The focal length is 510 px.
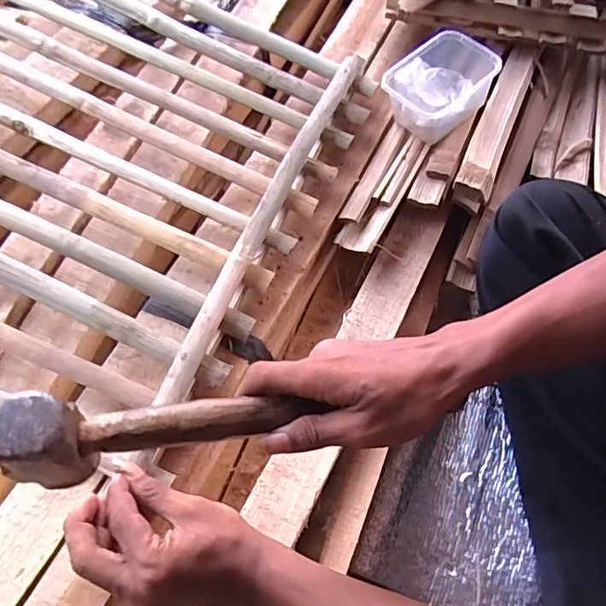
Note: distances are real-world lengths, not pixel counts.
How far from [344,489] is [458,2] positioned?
51.8 centimetres

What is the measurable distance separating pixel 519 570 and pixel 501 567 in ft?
0.055

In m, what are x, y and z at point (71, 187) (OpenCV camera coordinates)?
(-0.190, -0.094, 0.475)

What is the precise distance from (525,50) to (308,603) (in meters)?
0.598

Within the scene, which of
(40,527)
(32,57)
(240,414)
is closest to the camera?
(240,414)

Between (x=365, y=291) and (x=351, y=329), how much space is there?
0.043m

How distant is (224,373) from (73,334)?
0.128m

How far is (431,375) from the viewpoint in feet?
0.952

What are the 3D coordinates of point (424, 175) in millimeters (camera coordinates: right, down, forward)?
(125, -125, 514)

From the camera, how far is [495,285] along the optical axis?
0.456 meters

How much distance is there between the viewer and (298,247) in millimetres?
484

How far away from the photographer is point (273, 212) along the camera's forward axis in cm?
46.3

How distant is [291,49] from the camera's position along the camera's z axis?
55.3cm

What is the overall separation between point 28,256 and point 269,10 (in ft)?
1.181

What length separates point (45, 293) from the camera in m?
0.437

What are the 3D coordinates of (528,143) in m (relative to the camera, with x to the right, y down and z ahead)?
(0.250, -0.173, 0.549)

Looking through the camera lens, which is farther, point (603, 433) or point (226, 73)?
point (226, 73)

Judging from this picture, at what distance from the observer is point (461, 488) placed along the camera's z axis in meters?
0.494

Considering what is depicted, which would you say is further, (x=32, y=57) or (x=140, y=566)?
(x=32, y=57)

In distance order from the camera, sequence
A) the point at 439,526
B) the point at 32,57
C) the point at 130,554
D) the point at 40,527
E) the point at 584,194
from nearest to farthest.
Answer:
1. the point at 130,554
2. the point at 40,527
3. the point at 584,194
4. the point at 439,526
5. the point at 32,57

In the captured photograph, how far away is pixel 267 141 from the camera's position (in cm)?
50.6

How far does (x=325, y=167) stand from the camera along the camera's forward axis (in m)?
0.502

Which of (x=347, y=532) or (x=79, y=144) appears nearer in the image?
(x=347, y=532)
